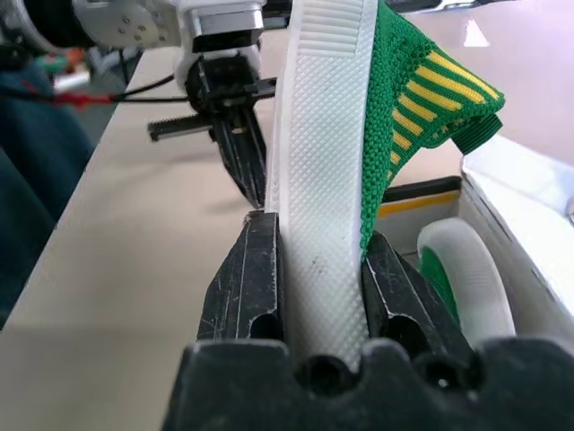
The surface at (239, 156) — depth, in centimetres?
21.9 cm.
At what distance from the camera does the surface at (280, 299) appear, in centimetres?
6.3 cm.
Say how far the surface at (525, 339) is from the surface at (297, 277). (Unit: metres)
0.043 m.
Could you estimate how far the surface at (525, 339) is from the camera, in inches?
2.3 in.
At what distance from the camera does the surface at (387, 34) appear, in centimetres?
10.3 cm.
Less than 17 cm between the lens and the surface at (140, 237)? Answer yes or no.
No.
